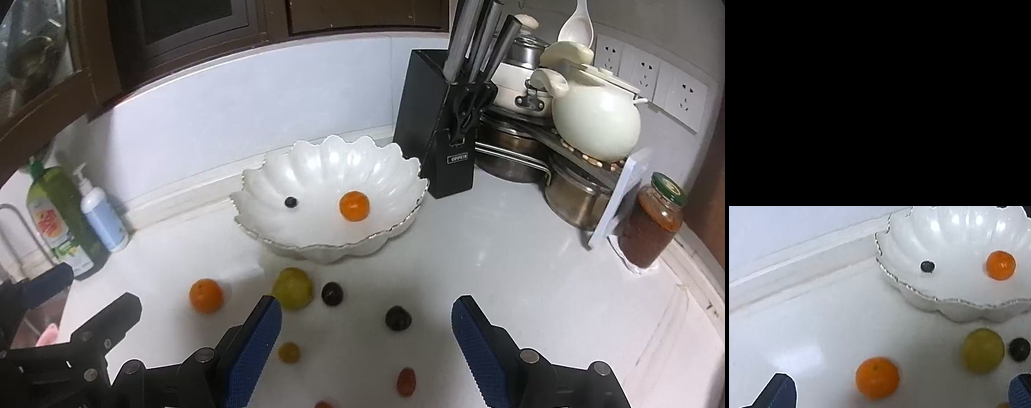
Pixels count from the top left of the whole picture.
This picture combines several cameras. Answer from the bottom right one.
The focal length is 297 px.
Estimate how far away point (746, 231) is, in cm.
39.6
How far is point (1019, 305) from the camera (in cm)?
30.6
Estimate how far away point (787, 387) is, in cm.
10.1
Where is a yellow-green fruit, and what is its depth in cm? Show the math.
Pixel: (983, 350)
Edges: (971, 373), (993, 331)
Size in pixels = sqrt((993 - 971)^2 + (373 - 331)^2) = 47 px
True size ≈ 5.2 cm
Distance = focal length * true size / size in pixels = 297 * 5.2 / 47 = 32.9 cm
